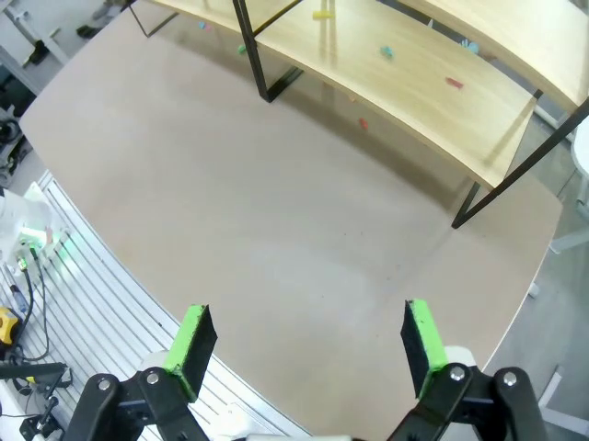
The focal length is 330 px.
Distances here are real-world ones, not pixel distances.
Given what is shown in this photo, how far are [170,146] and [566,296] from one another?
1738 millimetres

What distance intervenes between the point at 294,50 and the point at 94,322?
68.5 centimetres

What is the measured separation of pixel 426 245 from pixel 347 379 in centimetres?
22.7

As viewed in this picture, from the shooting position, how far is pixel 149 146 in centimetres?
55.3

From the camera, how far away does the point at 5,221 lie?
1.874 feet

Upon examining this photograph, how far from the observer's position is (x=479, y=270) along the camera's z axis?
1.461 ft

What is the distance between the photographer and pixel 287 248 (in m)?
0.486

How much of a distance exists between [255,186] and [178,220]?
138 mm

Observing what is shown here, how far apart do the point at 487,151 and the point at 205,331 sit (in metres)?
0.342

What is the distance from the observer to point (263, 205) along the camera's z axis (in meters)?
0.504

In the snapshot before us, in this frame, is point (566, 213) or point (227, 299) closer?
point (227, 299)

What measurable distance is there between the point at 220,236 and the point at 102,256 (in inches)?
14.52

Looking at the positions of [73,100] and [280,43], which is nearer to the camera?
[280,43]

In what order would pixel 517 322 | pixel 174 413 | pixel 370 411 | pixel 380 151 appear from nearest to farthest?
pixel 174 413
pixel 370 411
pixel 380 151
pixel 517 322

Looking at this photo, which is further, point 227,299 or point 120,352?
point 120,352

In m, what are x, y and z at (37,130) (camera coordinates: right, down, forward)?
(-0.619, -0.229, 0.609)

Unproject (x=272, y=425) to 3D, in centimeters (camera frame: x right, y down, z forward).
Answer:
(-3.9, 38.6, 55.8)

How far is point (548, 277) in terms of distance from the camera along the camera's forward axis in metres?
1.227

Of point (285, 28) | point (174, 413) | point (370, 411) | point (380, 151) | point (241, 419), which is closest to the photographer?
point (174, 413)

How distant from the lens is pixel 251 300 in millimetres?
476

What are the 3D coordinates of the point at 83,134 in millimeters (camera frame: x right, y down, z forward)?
(-441, -191, 582)

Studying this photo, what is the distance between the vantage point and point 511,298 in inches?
16.90

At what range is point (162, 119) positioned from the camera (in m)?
0.561
